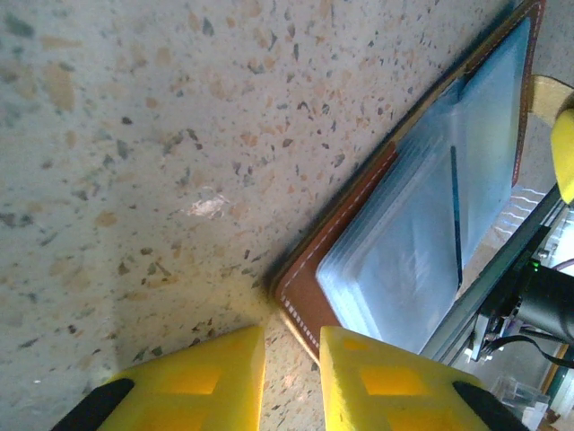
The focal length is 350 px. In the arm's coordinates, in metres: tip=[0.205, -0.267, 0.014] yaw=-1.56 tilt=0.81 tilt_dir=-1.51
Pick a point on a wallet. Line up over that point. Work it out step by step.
Wallet: at (306, 305)
Where the gripper would land: (287, 340)
Error right in the image ≈ 0.007 m
Error up in the image ≈ 0.009 m
Image right, in the arm's axes = (cos(yaw), sin(yaw)) = (cos(-1.56), sin(-1.56)) = (0.011, -1.000)
Image up, in the arm's axes = (-sin(yaw), cos(yaw)) = (1.000, 0.011)
Move = error right * image right + error up * image up = 0.007 * (0.011, -1.000) + 0.009 * (1.000, 0.011) = (0.009, -0.007) m
New position = tip + move = (0.205, -0.267) + (0.009, -0.007) = (0.214, -0.274) m
Distance to move = sqrt(0.009^2 + (-0.007)^2) = 0.011 m
Lined up before the move (within 0.02 m)? 0.011 < 0.02, so yes
